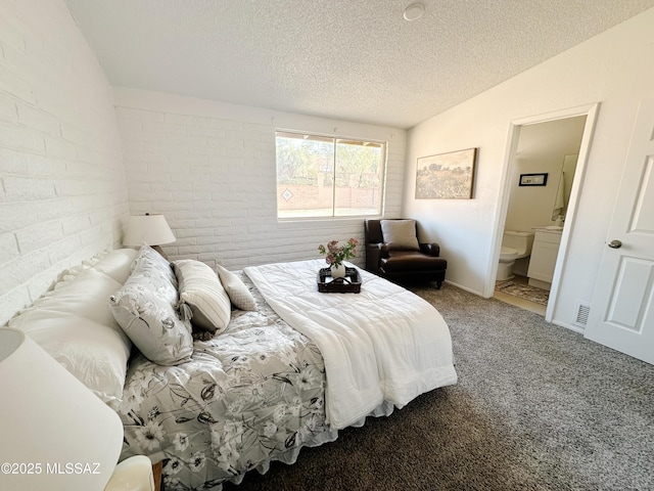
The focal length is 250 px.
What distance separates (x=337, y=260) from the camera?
194 centimetres

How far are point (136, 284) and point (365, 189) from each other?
3455mm

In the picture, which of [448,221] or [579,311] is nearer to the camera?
[579,311]

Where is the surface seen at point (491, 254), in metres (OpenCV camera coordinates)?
(1.99, 0.11, 3.02)

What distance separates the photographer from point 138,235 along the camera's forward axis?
2.15 metres

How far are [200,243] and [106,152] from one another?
50.1 inches

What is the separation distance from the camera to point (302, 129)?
11.1ft

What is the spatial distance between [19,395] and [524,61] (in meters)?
3.69

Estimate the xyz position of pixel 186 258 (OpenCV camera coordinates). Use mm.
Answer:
(-1694, 154, 3010)

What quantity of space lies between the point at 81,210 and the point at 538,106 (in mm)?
3850

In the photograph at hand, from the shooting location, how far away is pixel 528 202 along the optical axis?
160 inches

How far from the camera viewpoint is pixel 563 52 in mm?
2260

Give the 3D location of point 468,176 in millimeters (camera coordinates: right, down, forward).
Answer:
(1795, -875, 3166)

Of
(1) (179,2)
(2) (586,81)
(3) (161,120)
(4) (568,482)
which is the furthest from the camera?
(3) (161,120)

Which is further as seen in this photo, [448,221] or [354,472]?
[448,221]

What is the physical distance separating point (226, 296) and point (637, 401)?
2.68 m

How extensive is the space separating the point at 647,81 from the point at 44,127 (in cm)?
382

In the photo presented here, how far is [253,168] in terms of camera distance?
3.17 meters

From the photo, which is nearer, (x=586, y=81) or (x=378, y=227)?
(x=586, y=81)

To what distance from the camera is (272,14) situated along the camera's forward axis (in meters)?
1.76

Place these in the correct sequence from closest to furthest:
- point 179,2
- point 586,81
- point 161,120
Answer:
point 179,2
point 586,81
point 161,120

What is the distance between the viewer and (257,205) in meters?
3.26

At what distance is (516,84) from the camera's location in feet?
8.62
